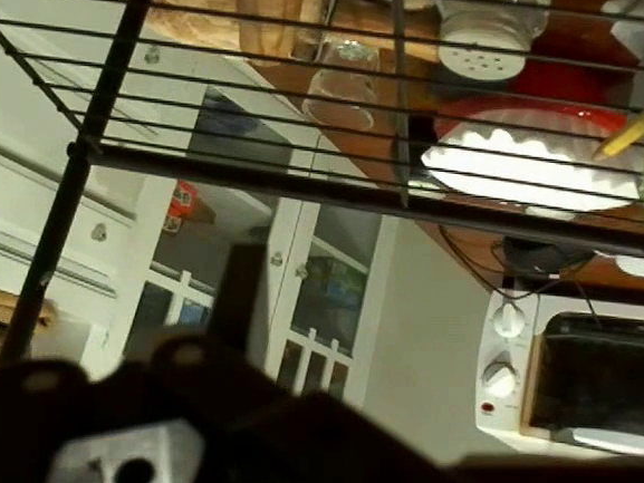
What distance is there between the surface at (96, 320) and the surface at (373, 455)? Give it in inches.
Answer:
about 71.2 inches
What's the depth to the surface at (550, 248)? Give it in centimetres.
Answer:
about 88.8 centimetres
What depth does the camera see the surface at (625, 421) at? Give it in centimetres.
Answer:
about 97.4 centimetres
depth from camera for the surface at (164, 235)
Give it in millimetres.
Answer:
about 2025 millimetres
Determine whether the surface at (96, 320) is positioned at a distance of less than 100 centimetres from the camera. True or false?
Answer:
false
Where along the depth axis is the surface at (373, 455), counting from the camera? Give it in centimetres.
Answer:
about 9.0 centimetres
